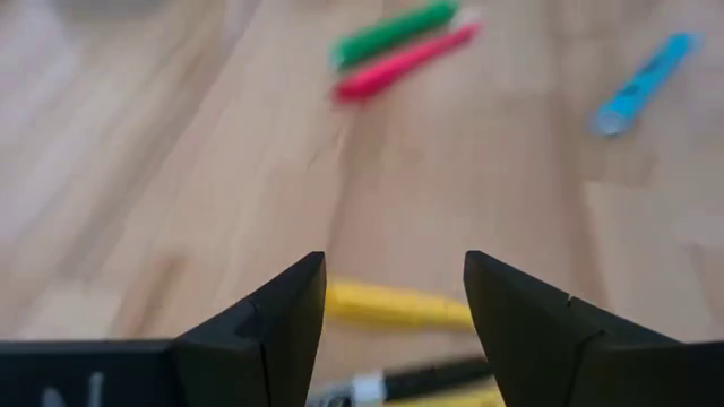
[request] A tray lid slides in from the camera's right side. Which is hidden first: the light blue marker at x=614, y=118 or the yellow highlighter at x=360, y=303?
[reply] the light blue marker
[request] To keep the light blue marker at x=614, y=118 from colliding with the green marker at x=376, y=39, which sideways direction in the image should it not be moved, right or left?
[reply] left
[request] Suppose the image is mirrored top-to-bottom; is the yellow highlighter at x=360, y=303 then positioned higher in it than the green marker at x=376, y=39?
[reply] yes
